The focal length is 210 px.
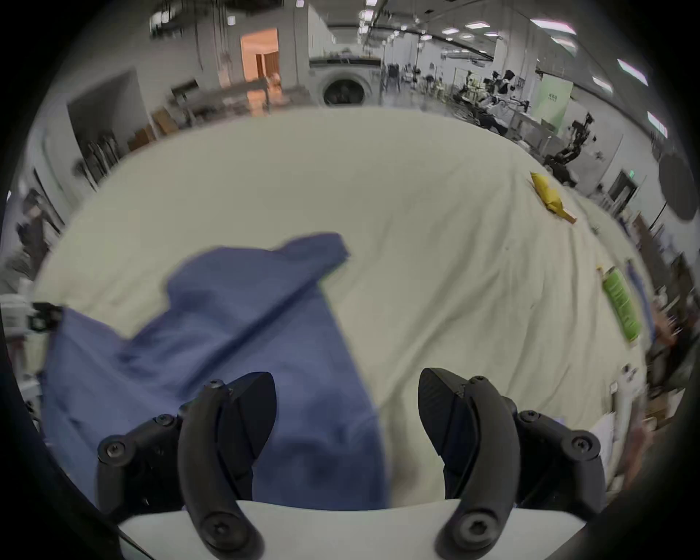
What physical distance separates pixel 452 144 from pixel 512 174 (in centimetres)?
15.4

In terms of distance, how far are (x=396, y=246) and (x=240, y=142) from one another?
0.402 metres

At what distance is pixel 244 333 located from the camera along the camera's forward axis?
0.144 m

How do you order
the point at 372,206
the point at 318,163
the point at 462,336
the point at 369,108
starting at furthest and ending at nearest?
the point at 369,108 > the point at 318,163 > the point at 372,206 > the point at 462,336

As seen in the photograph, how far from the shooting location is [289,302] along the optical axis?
159mm

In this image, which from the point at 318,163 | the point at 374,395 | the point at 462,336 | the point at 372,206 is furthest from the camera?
the point at 318,163

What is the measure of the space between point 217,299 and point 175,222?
0.157 meters

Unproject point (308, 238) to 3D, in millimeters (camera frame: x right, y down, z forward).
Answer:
(-40, -40, 193)

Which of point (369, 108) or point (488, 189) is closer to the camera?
point (488, 189)

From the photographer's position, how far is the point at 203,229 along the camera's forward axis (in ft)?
0.643

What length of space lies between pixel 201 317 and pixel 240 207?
5.43 inches

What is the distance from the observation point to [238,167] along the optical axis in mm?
269

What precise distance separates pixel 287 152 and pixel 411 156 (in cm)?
20.6

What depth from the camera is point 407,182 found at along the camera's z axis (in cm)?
25.4

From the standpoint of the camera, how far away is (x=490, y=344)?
14.7 cm

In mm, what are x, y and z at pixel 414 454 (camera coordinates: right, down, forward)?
(45, 122, 107)

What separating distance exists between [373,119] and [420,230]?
409 mm

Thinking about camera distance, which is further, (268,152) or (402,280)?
(268,152)

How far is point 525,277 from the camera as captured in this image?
18.6 centimetres

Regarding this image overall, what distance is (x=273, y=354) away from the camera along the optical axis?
0.464 feet

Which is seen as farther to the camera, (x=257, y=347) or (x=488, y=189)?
(x=488, y=189)

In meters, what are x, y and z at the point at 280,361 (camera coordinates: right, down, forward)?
(-0.051, 0.059, 0.138)

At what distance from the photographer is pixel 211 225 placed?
0.200 meters
